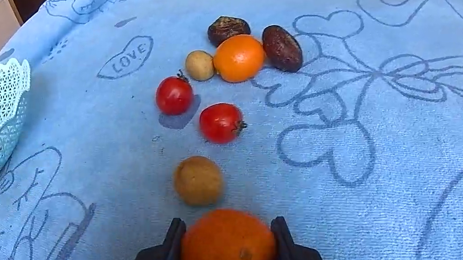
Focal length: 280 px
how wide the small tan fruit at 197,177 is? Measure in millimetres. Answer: approx. 27 mm
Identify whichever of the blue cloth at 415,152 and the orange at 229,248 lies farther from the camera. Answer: the blue cloth
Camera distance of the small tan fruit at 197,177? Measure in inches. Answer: approx. 5.6 in
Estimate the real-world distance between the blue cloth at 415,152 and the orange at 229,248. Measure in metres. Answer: approx. 0.132 m
